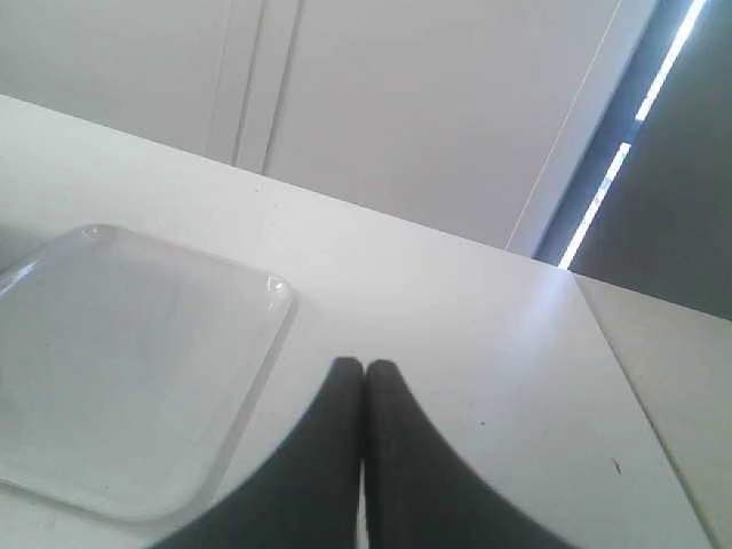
**Ranking the tray @ <127, 366> and the bright strip @ <646, 105> by distance from the camera, which comes out farther?**
the bright strip

**What's the z-distance of the spot at pixel <118, 312> from the camera? Don't use digits.**
forty-two centimetres

**How far away does the spot at pixel <636, 325> sit from the point where this was shot? Don't use digits.**
sixty-five centimetres

